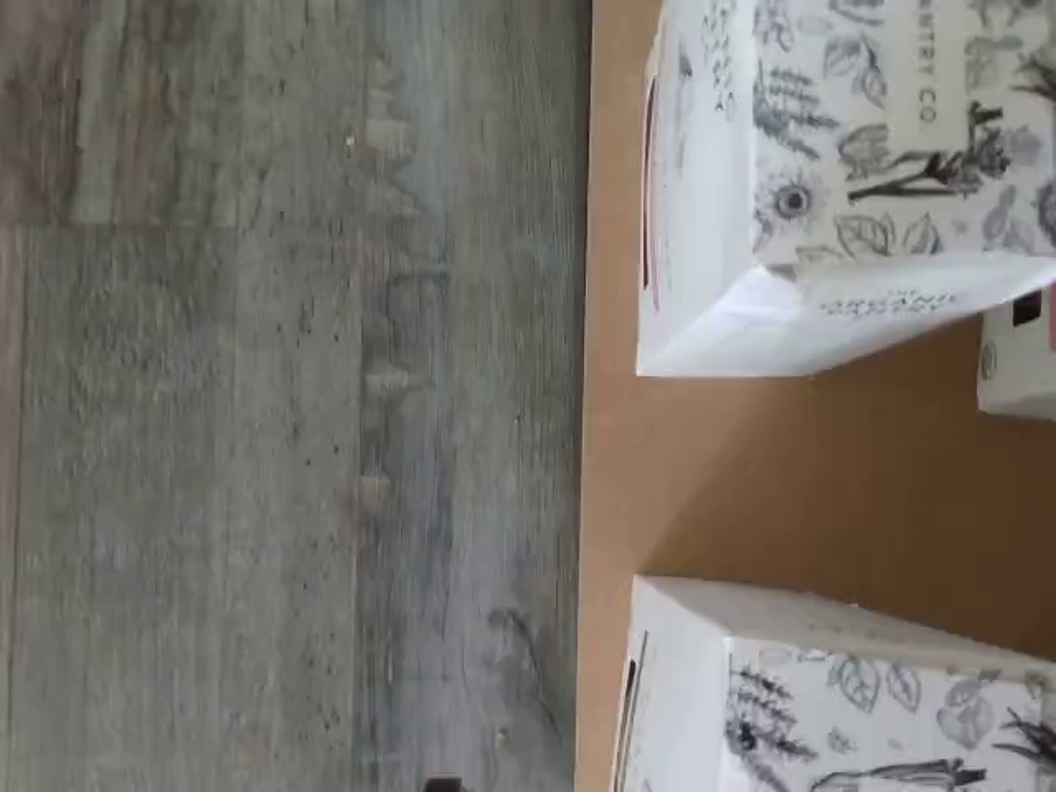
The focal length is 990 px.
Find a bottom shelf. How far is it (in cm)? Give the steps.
Location: (743, 479)
Opposite edges: (584, 395), (974, 400)
Span in the image = √((974 - 584)² + (400 - 395)²) = 390 px
Real span ≈ 14.2 cm
Distance = focal length · real span / span in the image = 990 · 14.2 / 390 = 36.0 cm
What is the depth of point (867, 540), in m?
0.361
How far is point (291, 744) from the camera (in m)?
0.420
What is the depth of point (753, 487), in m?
0.363
